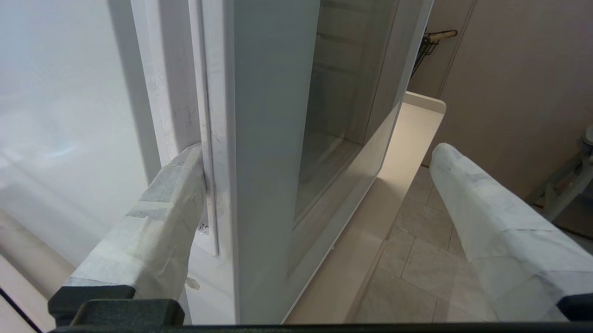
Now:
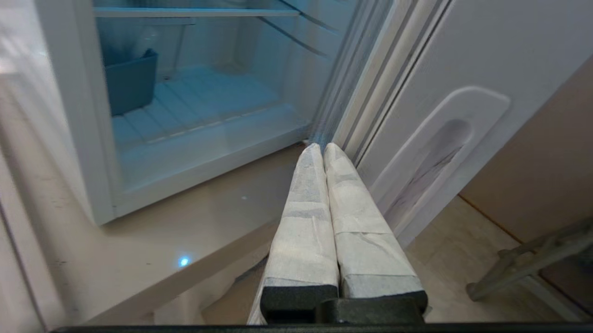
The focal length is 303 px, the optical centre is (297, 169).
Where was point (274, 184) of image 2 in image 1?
[346, 222]
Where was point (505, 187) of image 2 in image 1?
[487, 153]
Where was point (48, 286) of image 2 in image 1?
out of view
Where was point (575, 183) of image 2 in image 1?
[546, 130]
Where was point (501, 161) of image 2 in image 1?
[476, 131]
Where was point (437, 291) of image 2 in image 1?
[469, 272]
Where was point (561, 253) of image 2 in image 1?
[570, 197]
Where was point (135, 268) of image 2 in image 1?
out of view
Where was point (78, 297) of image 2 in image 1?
out of view
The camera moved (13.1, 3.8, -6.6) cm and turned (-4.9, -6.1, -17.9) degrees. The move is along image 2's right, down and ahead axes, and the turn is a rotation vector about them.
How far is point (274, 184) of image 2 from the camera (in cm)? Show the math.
In image 1: (346, 222)
Lens distortion: small
Corrected for the turn = (346, 222) rotated by (4.9, 6.1, 17.9) degrees = (363, 214)
Disparity in x = 363 − 274 = 89 px
Pixels from centre = 363 − 297 = 66 px
Depth = (focal length × move right − pixels from centre × move ahead) / disparity = (303 × 13.1 − 66 × (-6.6)) / 89 = (3969.3 − (-435.6)) / 89 = 4404.9 / 89 = 49.5 cm
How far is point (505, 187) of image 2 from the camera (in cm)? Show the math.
In image 1: (487, 153)
Lens distortion: small
Corrected for the turn = (487, 153) rotated by (4.9, 6.1, 17.9) degrees = (534, 194)
Disparity in x = 534 − 505 = 29 px
Pixels from centre = 534 − 297 = 237 px
Depth = (focal length × move right − pixels from centre × move ahead) / disparity = (303 × 13.1 − 237 × (-6.6)) / 29 = (3969.3 − (-1564.2)) / 29 = 5533.5 / 29 = 190.8 cm
